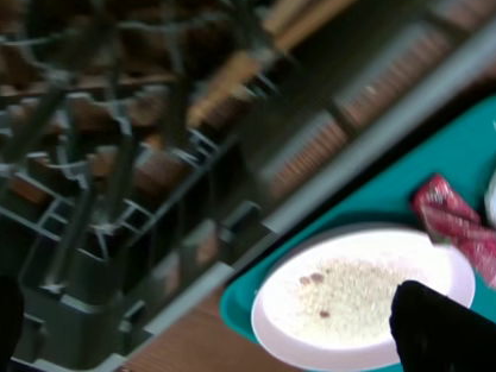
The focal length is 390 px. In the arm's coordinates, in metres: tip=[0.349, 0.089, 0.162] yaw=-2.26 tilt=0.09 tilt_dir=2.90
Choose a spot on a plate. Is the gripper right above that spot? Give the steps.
Plate: pixel (376, 243)
Going straight down, the gripper lands at: (199, 100)
Gap right in the image: about 0.139 m
Gap up in the image: about -0.132 m
Image right, in the arm's axes = (cos(yaw), sin(yaw)) = (cos(-2.26), sin(-2.26)) = (-0.636, -0.772)
Image up, in the arm's axes = (-sin(yaw), cos(yaw)) = (0.772, -0.636)
Move = gap right * image right + gap up * image up = 0.139 * (-0.636, -0.772) + (-0.132) * (0.772, -0.636) = (-0.190, -0.023) m
Goal = tip + move = (0.349, 0.089) + (-0.190, -0.023) = (0.159, 0.066) m
Length of the move = sqrt((-0.190)^2 + (-0.023)^2) = 0.191 m
Lined up (within 0.02 m)? 0.191 >= 0.02, so no
